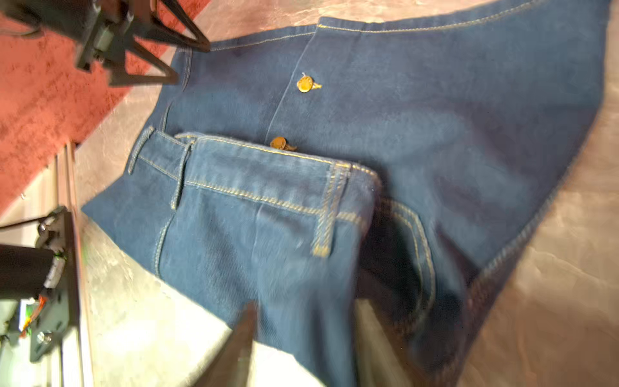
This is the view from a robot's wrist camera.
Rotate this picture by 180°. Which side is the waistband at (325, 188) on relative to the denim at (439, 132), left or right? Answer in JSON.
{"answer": "right"}
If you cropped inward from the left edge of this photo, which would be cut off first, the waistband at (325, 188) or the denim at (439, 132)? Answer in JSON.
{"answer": "the waistband"}
